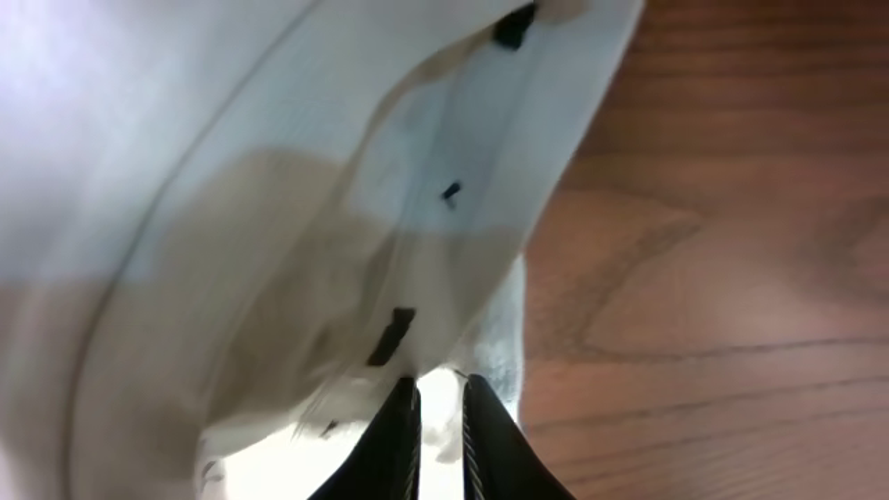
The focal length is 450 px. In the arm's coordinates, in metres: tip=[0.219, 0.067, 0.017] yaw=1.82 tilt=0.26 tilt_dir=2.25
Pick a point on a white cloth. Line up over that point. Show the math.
White cloth: pixel (242, 136)
Where the gripper would land: (417, 351)
Offset right in the image ≈ -0.035 m
Offset up in the image ≈ 0.055 m
Image right, in the arm's axes = (cos(yaw), sin(yaw)) = (cos(1.82), sin(1.82)) = (-0.247, 0.969)
Image up, in the arm's axes = (-sin(yaw), cos(yaw)) = (-0.969, -0.247)
Move = offset right · image right + offset up · image up = -0.035 · (-0.247, 0.969) + 0.055 · (-0.969, -0.247) = (-0.045, -0.048) m
New position = tip + move = (0.219, 0.067) + (-0.045, -0.048) = (0.174, 0.019) m
Distance to move = √((-0.045)² + (-0.048)²) = 0.066 m
Already lined up (within 0.02 m)? 0.066 ≥ 0.02, so no
